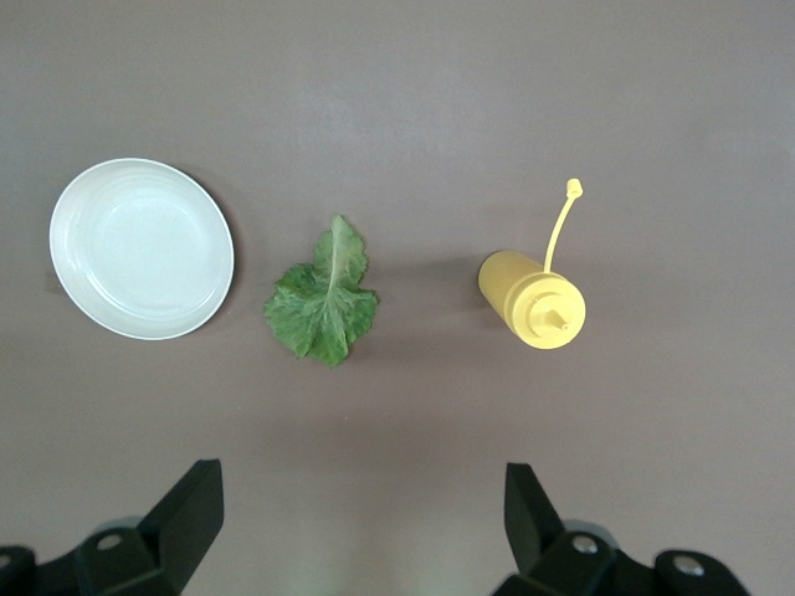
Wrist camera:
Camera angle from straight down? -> 13 degrees
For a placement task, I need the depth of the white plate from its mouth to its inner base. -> 1.8 cm
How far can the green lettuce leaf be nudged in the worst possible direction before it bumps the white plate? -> 4.4 cm
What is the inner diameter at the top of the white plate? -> 18.5 cm
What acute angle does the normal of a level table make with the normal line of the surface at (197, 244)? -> 3 degrees
